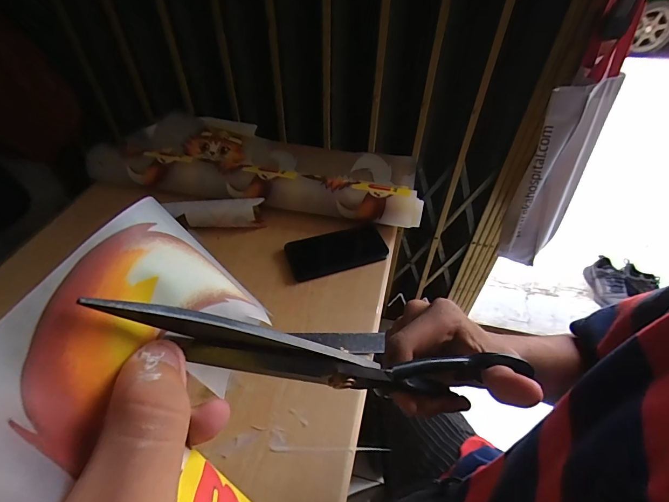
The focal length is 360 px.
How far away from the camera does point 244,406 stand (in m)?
0.41

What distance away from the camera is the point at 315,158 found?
752 mm

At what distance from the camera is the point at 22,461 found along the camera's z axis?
7.2cm

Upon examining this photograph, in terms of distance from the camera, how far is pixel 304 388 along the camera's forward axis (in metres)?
0.43

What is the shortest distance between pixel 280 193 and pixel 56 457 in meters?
0.55

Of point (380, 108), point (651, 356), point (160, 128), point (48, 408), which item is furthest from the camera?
point (380, 108)

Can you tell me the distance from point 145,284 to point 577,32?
0.79 metres

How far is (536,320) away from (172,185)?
4.423ft

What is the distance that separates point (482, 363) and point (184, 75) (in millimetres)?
865

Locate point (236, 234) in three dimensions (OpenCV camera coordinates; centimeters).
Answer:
(-16.1, -2.7, 59.4)

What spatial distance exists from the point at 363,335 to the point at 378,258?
13.9 centimetres

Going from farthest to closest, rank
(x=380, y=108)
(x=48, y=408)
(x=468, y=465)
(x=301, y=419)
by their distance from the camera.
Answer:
(x=380, y=108) > (x=468, y=465) > (x=301, y=419) > (x=48, y=408)

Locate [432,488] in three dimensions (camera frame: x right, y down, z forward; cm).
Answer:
(11.8, 28.5, 43.6)

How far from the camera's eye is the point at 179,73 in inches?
31.79

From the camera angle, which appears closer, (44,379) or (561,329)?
(44,379)

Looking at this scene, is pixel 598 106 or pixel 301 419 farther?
pixel 598 106

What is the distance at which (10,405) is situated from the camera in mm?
77

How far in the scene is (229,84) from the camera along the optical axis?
819 mm

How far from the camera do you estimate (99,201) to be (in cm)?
63.4

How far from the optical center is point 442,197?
0.95 metres

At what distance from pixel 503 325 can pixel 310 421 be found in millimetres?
1183

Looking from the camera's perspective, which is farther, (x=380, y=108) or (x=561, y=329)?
(x=561, y=329)

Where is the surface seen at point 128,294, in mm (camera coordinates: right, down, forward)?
(-58, 12, 102)
